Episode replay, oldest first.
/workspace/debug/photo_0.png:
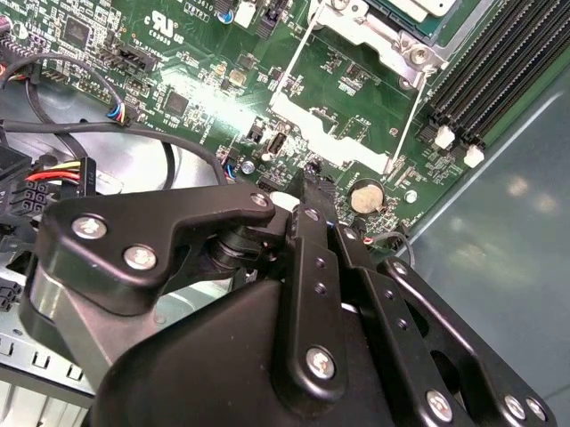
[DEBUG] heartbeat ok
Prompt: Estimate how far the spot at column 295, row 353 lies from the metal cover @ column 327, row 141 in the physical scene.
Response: ~15.4cm

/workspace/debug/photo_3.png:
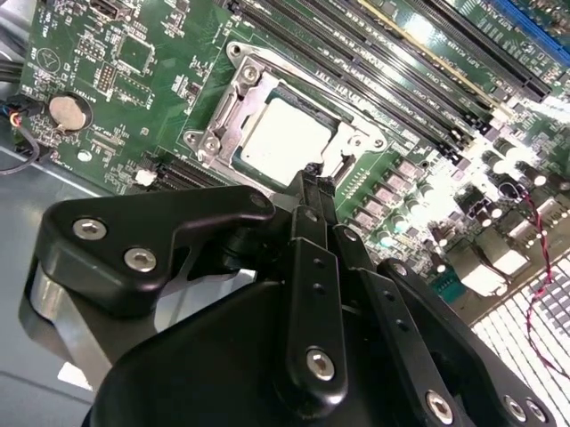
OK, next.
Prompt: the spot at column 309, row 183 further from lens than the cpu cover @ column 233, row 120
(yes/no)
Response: no

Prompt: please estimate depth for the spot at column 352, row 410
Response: ~6.5cm

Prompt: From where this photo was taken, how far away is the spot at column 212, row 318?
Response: ~7.2cm

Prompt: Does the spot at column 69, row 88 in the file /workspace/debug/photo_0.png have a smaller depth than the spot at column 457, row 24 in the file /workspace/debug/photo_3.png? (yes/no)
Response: no

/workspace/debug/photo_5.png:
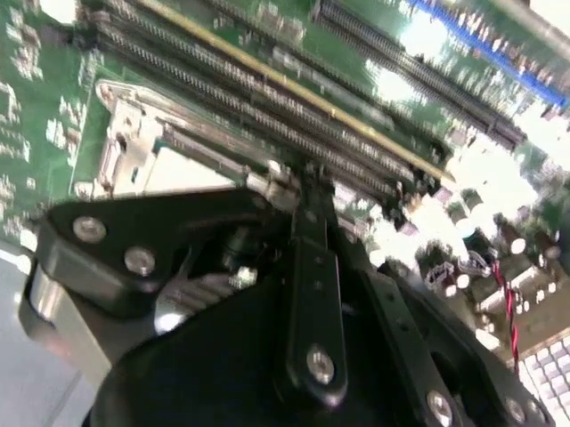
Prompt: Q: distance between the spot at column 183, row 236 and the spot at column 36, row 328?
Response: ~3.8cm

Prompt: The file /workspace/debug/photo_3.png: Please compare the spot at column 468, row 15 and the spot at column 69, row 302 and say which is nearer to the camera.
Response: the spot at column 69, row 302

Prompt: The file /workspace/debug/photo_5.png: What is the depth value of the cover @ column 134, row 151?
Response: ~15.0cm

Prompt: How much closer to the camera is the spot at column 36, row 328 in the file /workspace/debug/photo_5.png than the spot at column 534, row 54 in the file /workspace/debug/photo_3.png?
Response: 10.0cm

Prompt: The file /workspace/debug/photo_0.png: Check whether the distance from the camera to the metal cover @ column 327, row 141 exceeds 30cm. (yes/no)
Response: no

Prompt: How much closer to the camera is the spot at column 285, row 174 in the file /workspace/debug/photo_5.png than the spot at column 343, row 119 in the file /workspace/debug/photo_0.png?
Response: 3.6cm

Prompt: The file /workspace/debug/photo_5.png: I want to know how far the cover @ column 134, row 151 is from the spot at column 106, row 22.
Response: ~4.9cm

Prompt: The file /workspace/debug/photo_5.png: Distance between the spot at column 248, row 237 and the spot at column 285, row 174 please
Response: ~5.9cm

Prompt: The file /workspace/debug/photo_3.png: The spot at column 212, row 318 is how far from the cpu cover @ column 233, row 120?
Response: ~14.3cm

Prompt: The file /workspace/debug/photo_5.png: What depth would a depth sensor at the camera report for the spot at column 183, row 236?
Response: ~8.6cm

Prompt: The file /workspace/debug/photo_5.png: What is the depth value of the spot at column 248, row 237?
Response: ~10.6cm

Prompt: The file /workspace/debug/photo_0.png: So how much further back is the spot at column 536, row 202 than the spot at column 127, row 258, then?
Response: ~9.1cm

